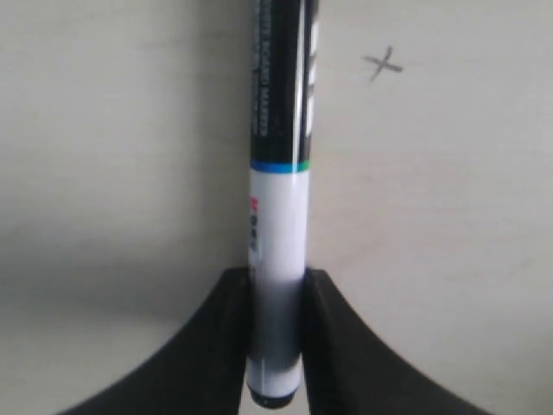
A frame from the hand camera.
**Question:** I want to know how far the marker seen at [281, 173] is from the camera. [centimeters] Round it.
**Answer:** Around 9 cm.

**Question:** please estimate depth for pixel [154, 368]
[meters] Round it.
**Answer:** Close to 0.07 m.

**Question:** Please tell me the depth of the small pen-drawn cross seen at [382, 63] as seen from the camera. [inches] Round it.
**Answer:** 4 in.

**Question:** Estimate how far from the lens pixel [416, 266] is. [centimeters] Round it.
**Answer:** It's about 12 cm away.

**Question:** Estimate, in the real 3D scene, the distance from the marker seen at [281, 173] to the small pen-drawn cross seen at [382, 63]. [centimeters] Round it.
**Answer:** roughly 4 cm

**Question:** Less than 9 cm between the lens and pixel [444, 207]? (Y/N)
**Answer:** N

